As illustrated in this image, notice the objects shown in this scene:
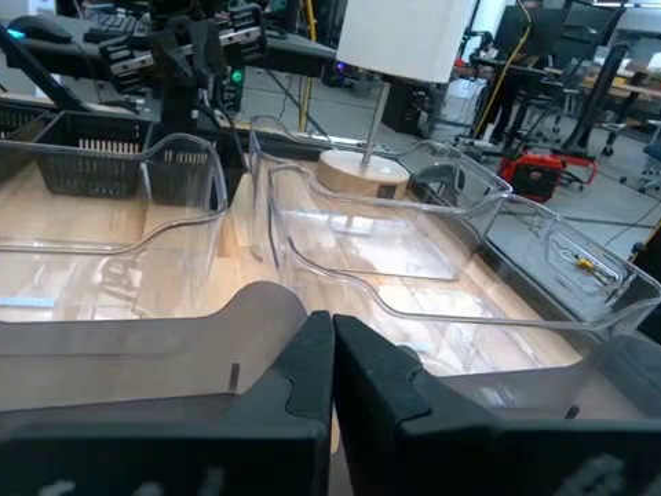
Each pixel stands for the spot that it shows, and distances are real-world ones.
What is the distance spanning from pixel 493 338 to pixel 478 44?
428.9 centimetres

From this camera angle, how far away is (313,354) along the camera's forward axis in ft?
0.260

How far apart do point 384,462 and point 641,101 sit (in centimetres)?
544.9

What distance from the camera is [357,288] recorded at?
40.9 cm

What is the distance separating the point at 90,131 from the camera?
0.556 m

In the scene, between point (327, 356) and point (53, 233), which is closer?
point (327, 356)

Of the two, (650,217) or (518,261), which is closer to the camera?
(518,261)

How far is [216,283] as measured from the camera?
379mm

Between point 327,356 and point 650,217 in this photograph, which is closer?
point 327,356

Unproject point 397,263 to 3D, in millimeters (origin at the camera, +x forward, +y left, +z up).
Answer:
(491, -71, -17)

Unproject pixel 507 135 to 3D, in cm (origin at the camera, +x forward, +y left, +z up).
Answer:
(403.0, -154.4, 98.5)

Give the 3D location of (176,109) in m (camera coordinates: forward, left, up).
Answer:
(0.588, 0.209, 0.188)

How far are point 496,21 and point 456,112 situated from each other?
85.2 cm

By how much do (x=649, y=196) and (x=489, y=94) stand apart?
1.629 meters

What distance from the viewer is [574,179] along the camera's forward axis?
379.3 cm

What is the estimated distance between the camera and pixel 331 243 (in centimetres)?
50.0

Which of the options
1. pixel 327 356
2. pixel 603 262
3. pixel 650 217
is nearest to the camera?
pixel 327 356

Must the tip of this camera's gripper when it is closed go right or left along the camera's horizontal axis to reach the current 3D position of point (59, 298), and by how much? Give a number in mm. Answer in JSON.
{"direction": "left", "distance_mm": 203}

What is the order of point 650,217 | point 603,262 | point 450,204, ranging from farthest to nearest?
point 650,217 > point 450,204 > point 603,262

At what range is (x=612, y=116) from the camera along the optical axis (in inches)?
180.50

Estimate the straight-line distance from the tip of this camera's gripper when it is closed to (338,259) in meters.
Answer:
0.362

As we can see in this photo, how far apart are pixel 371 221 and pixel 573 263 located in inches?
9.86

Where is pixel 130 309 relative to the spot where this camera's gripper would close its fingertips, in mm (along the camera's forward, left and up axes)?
(215, 154, -27)

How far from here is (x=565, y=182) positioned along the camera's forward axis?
3904mm

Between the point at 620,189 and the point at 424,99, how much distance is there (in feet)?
6.362

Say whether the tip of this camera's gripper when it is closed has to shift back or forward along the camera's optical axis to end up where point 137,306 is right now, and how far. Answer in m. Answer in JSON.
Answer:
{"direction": "forward", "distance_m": 0.220}

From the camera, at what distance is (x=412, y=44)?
21.79 inches
